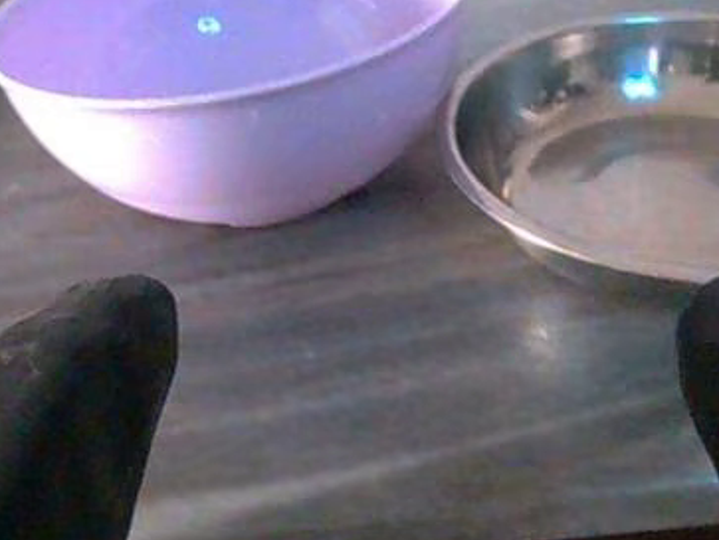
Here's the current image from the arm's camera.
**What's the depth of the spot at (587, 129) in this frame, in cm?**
24.5

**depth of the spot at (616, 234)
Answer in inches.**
8.5

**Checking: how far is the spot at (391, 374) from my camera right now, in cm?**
19.2

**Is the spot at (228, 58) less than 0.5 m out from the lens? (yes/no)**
Yes.

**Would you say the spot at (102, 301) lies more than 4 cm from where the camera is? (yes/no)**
Yes.

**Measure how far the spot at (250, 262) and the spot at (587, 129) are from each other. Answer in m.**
0.110

